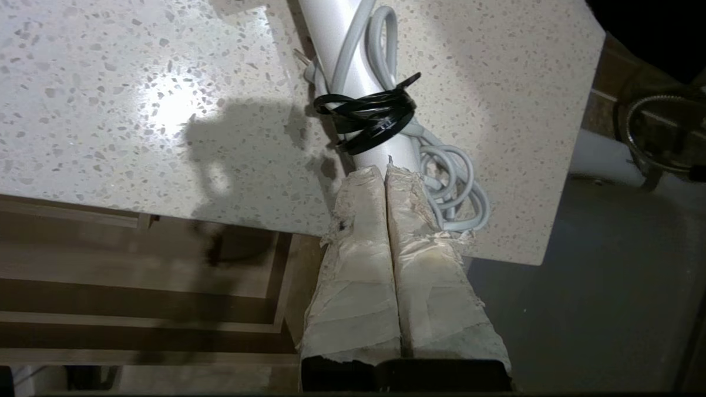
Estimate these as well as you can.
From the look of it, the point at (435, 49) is 10.6 inches from the camera.
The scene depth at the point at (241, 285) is 32.8 inches.
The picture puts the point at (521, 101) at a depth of 12.1 inches.
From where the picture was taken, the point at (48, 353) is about 22.0 inches away.
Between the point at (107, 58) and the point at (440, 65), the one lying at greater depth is the point at (440, 65).
